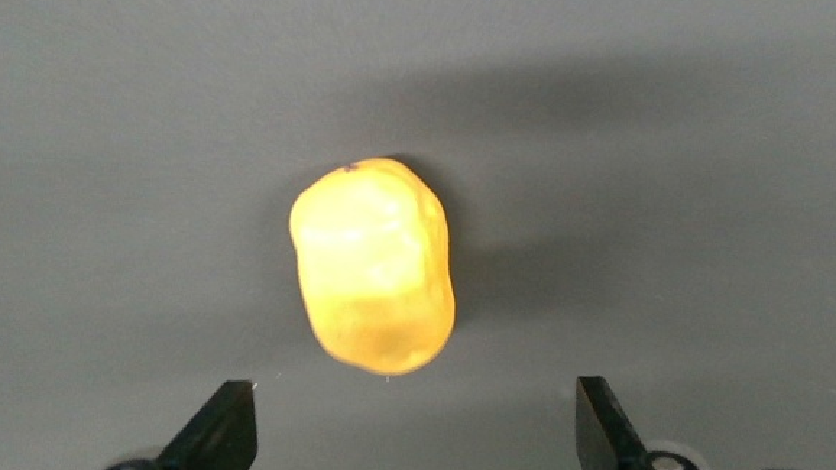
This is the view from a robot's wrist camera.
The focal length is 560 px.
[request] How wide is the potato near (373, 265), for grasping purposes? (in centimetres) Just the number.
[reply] 6.1
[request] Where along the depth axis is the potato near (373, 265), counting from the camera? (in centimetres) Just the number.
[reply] 21.3
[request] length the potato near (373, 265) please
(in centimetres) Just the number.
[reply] 8.8
